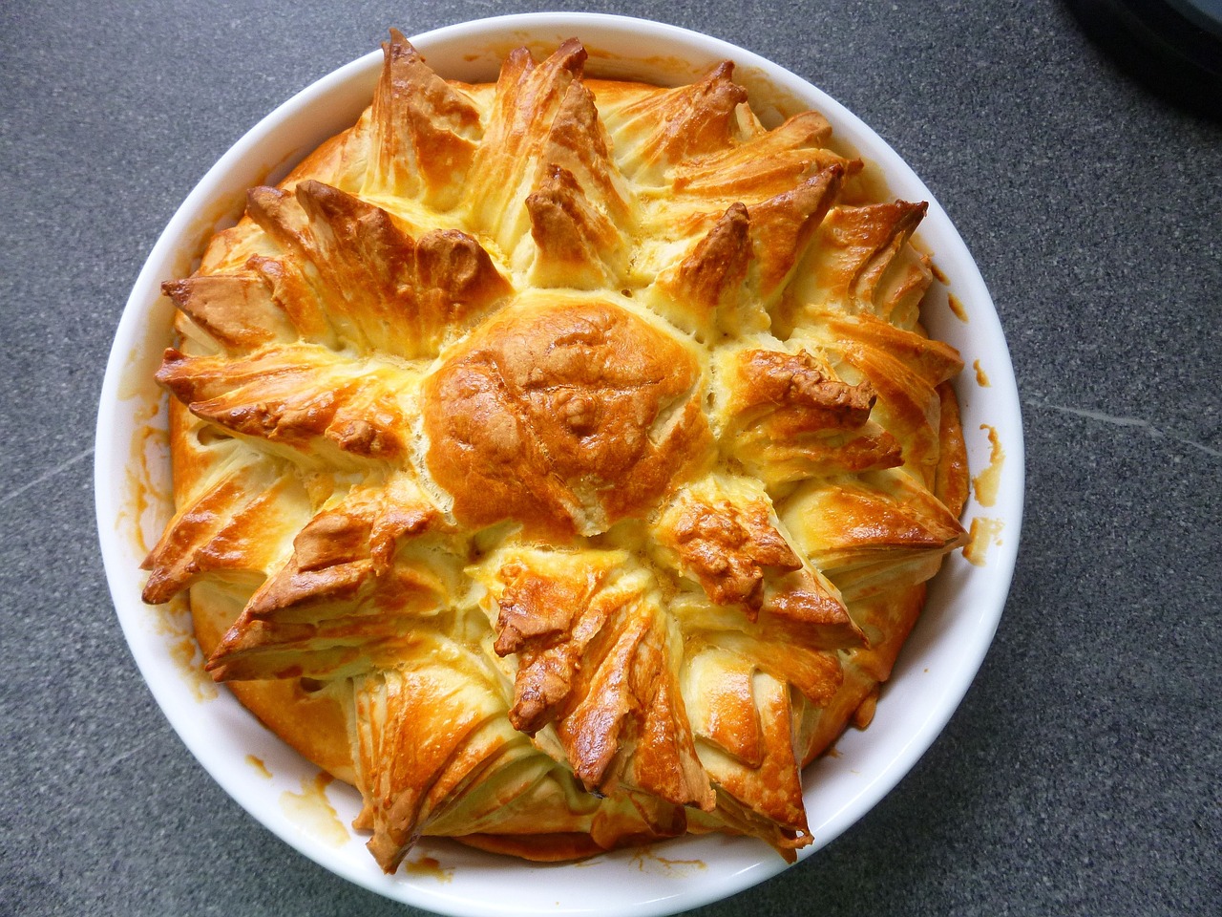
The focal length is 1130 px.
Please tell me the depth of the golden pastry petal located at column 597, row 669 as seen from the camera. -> 32.3 cm
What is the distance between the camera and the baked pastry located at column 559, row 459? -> 32.5 cm
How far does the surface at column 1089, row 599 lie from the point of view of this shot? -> 45.3 cm
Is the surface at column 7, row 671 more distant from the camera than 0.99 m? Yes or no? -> no
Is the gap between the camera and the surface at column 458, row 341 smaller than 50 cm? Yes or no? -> yes
